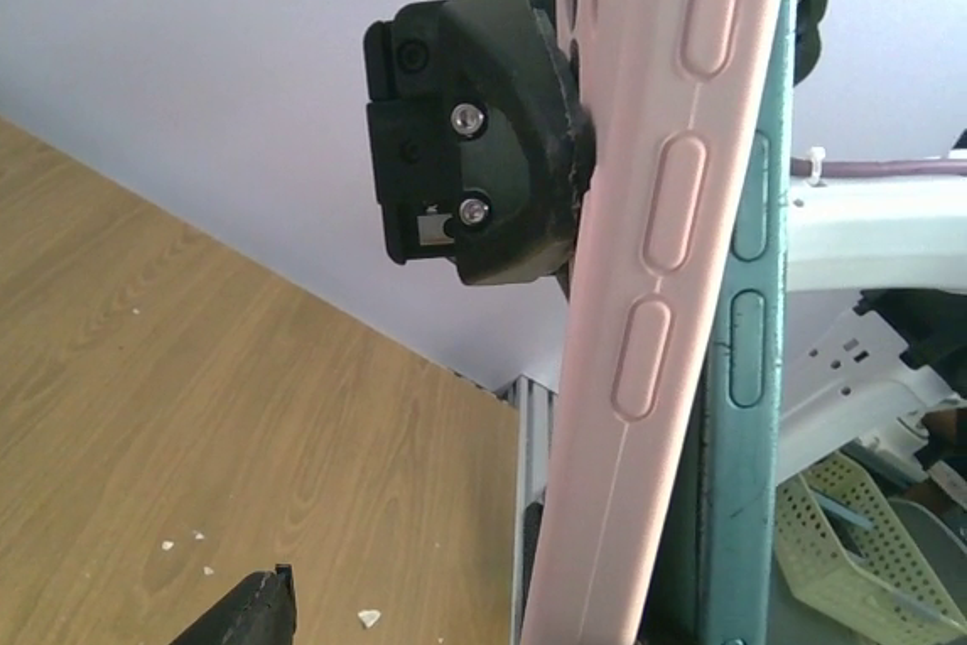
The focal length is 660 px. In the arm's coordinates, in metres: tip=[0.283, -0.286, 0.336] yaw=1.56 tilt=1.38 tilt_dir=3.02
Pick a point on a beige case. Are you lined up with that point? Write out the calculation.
Beige case: pixel (672, 34)
Going straight down, the gripper lands at: (429, 609)
Gap right in the picture ≈ -0.018 m, ignoring height (the point only appears right of the landing spot because of the viewpoint)
Gap up in the picture ≈ 0.009 m
Picture right, in the arm's axes = (cos(yaw), sin(yaw)) = (cos(1.56), sin(1.56)) = (0.011, 1.000)
Picture up, in the arm's axes = (-sin(yaw), cos(yaw)) = (-1.000, 0.011)
Move = gap right × picture right + gap up × picture up = -0.018 × (0.011, 1.000) + 0.009 × (-1.000, 0.011) = (-0.009, -0.018) m
Goal = tip + move = (0.283, -0.286) + (-0.009, -0.018) = (0.274, -0.304) m
Distance to move = √((-0.009)² + (-0.018)²) = 0.02012 m
Lined up (within 0.02 m)? 0.02012 ≥ 0.02, so no
